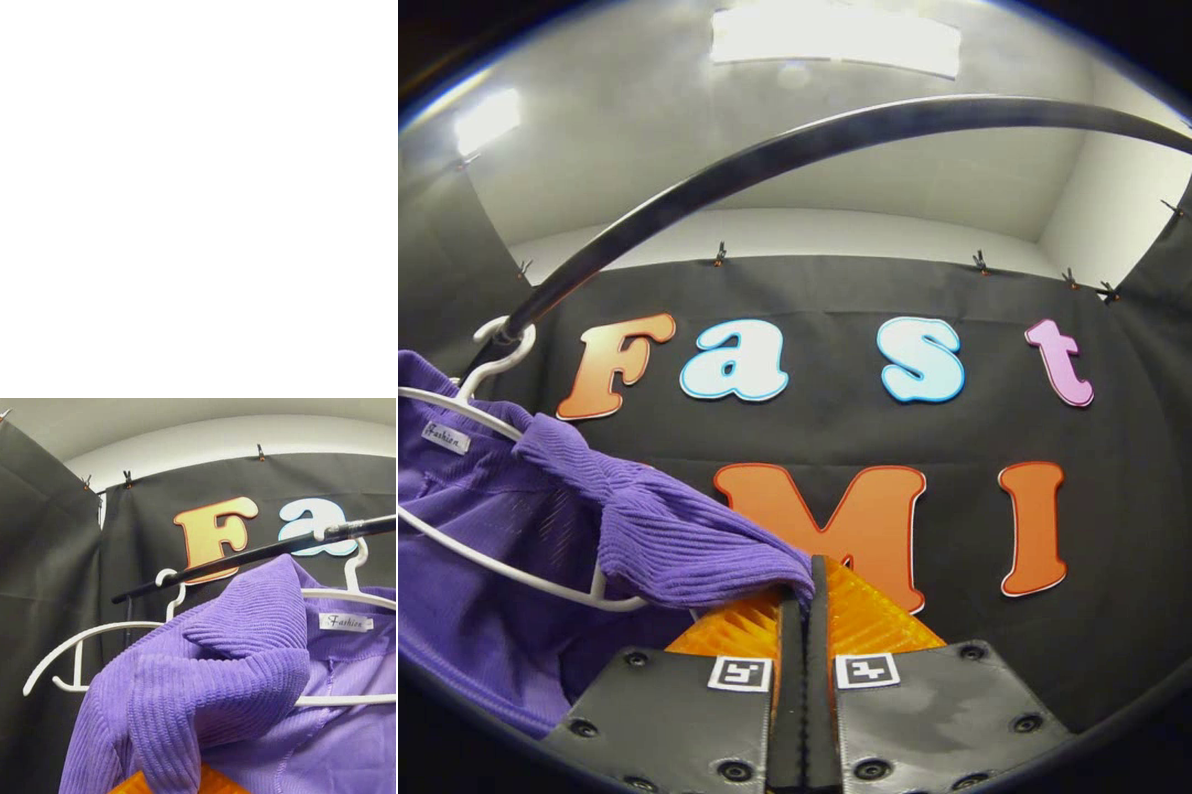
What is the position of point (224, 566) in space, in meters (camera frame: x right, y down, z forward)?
(0.035, -0.045, 0.350)

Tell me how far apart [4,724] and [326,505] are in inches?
43.34

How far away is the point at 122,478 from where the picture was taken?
3.618 ft

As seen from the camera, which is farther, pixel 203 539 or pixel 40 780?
pixel 203 539

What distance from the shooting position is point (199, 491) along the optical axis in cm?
92.0

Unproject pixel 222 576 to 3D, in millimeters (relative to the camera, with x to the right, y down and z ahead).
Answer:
(71, -65, 768)

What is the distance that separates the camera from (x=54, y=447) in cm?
193.8

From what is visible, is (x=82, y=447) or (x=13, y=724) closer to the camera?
(x=13, y=724)

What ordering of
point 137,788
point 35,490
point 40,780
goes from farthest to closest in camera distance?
point 35,490, point 40,780, point 137,788

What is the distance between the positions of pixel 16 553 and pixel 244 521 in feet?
2.226

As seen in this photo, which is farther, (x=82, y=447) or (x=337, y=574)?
(x=82, y=447)

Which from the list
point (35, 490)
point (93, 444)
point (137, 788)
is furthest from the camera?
point (93, 444)

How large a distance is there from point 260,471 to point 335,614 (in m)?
0.841

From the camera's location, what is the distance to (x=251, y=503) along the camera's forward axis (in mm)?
828

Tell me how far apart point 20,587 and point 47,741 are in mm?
476

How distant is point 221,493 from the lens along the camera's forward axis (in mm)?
883

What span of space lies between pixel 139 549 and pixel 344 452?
89.8 centimetres

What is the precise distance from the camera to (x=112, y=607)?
35.45 inches

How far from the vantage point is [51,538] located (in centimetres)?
75.7

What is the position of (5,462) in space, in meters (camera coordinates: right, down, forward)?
(-0.556, -0.486, 0.554)

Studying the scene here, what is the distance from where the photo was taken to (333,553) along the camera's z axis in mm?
674

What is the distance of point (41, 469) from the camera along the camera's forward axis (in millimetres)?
722

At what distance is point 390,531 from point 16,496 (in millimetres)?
863
